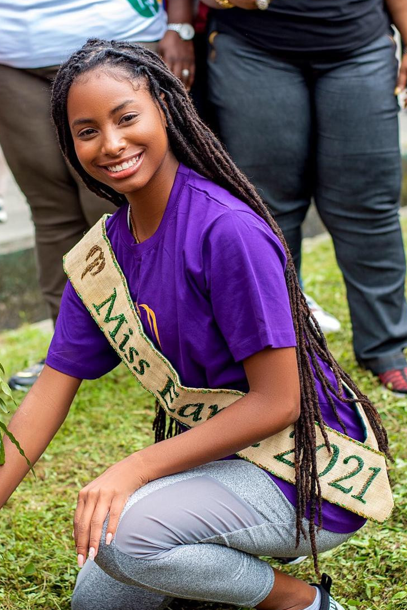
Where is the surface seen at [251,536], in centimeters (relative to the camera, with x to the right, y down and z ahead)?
(10, 48, 216)

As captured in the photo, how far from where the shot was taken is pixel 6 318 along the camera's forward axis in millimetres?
5042

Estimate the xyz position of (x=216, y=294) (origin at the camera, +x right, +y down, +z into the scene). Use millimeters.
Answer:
(25, -21, 2063)

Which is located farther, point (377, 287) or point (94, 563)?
point (377, 287)

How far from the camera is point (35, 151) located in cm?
349

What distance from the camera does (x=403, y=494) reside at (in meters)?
2.97

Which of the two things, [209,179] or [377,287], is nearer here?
[209,179]

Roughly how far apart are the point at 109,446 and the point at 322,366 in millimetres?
1235

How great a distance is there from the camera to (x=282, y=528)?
218cm

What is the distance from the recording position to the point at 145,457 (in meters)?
2.07

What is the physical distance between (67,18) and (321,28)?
799mm

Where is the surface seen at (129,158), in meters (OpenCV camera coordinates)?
(-0.15, -0.29, 2.09)

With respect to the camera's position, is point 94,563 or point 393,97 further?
point 393,97

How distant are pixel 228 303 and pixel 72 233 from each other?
1.68 m

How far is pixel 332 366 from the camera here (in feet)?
7.50

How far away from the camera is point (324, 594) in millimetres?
2330

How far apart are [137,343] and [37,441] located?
32cm

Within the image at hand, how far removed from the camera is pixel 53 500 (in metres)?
3.04

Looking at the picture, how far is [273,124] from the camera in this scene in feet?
11.1

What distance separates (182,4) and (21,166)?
29.8 inches

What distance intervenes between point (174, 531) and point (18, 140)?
1822mm
